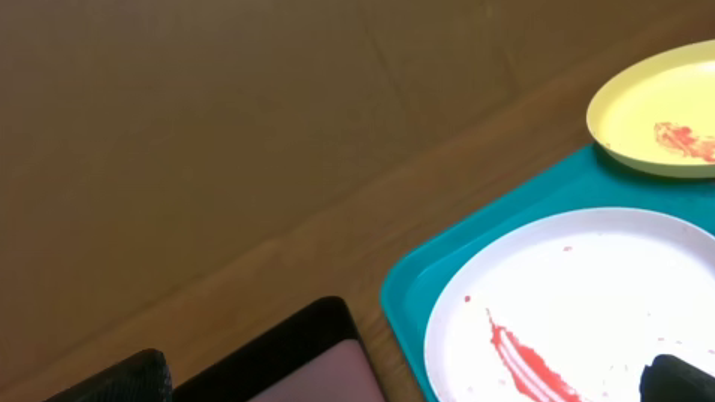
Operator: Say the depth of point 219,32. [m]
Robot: 0.56 meters from the camera.
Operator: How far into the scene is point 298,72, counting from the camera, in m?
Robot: 0.59 meters.
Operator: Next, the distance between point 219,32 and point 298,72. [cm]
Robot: 10 centimeters or so.
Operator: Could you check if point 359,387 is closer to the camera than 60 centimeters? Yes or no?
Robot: Yes.
